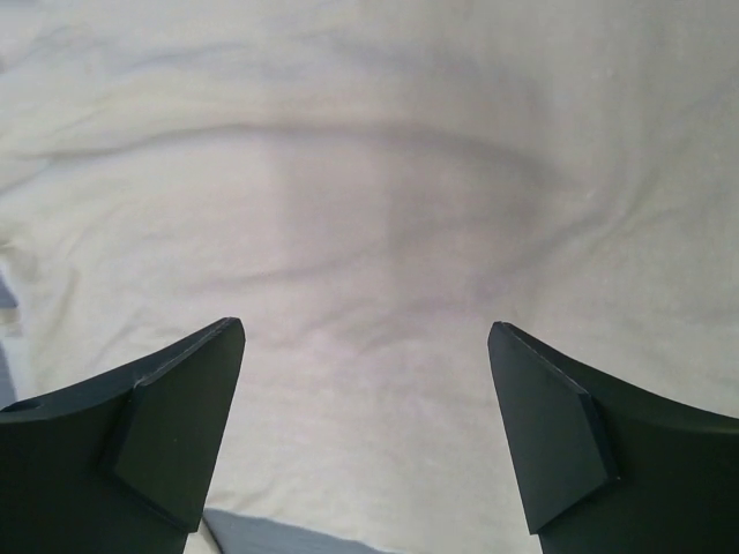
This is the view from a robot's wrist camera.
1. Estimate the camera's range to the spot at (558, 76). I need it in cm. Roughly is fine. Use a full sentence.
The camera is separated from the spot at (558, 76) by 21 centimeters.
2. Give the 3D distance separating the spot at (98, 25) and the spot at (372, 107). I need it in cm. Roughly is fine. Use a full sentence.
Measured point to point, the spot at (98, 25) and the spot at (372, 107) are 23 centimeters apart.
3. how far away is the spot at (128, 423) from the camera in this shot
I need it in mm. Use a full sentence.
Measured from the camera, the spot at (128, 423) is 81 millimeters away.
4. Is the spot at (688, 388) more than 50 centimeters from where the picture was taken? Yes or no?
No
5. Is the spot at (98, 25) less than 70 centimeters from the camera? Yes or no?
Yes
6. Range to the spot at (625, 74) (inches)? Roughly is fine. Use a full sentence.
In this image, the depth of the spot at (625, 74) is roughly 8 inches.
